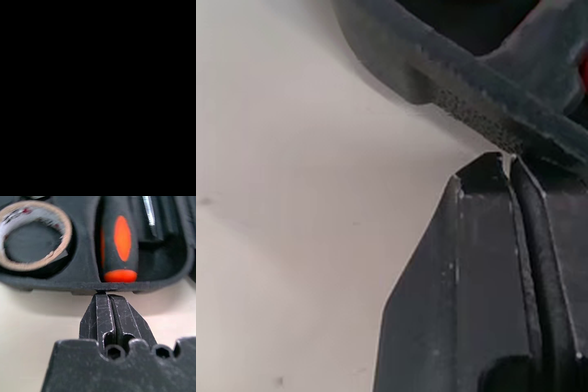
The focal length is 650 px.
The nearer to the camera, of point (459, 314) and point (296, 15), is point (459, 314).
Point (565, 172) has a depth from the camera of 88 mm.
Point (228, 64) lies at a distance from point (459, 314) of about 75 mm.
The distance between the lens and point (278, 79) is 116 mm.
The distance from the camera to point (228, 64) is 117 mm.
